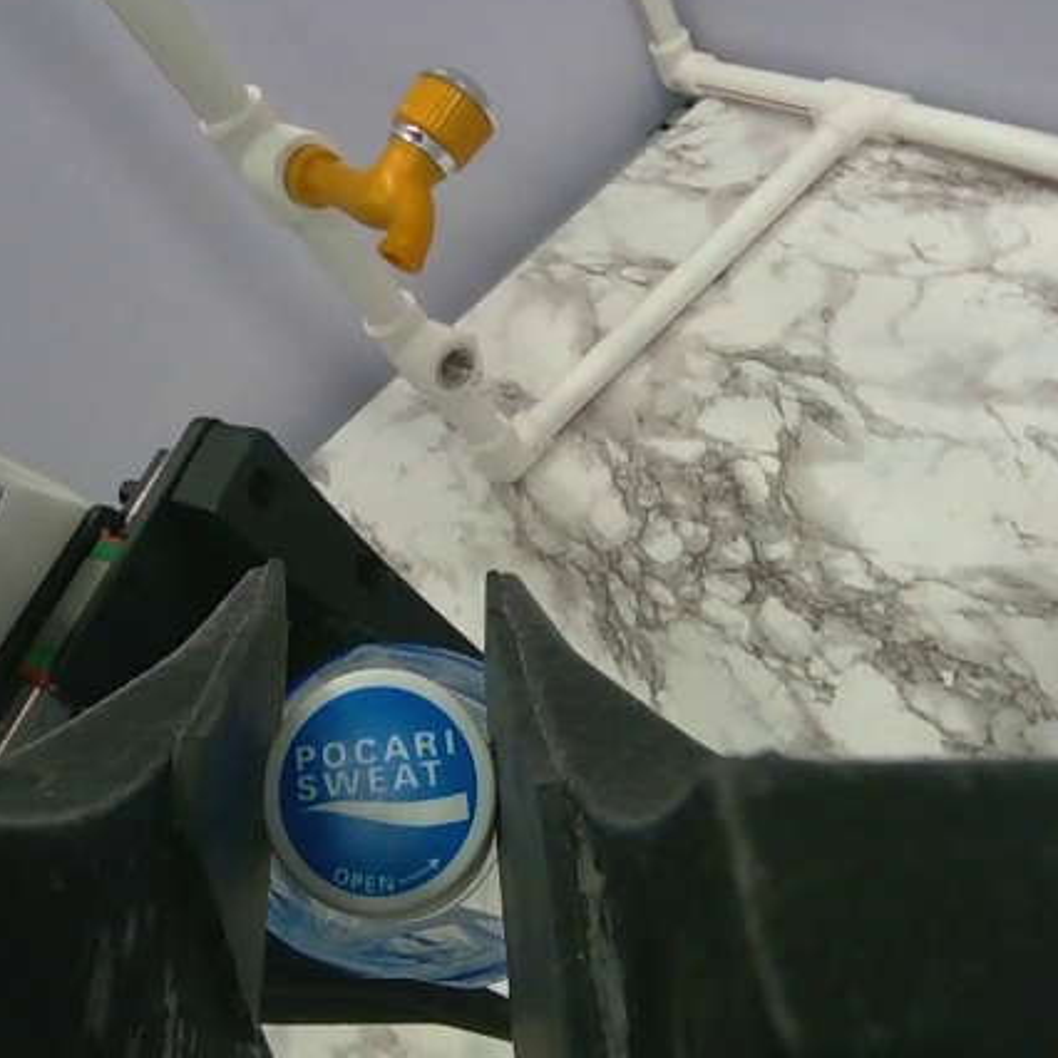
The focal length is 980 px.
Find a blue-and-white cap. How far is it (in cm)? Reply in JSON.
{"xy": [381, 766], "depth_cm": 11.8}
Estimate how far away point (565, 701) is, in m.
0.092
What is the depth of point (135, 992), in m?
0.066
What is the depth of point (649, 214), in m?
0.768
